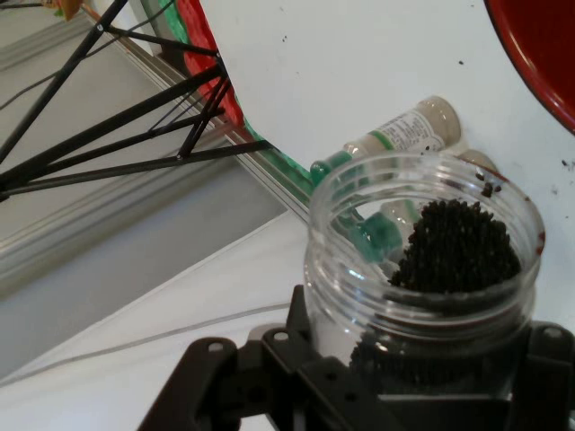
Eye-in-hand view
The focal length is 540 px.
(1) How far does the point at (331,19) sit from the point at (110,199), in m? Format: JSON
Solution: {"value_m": 0.829}
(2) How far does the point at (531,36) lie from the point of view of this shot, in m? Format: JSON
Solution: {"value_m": 0.212}
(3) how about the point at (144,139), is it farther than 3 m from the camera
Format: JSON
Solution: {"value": false}
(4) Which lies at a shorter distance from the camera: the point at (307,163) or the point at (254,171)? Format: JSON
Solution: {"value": "point at (307,163)"}
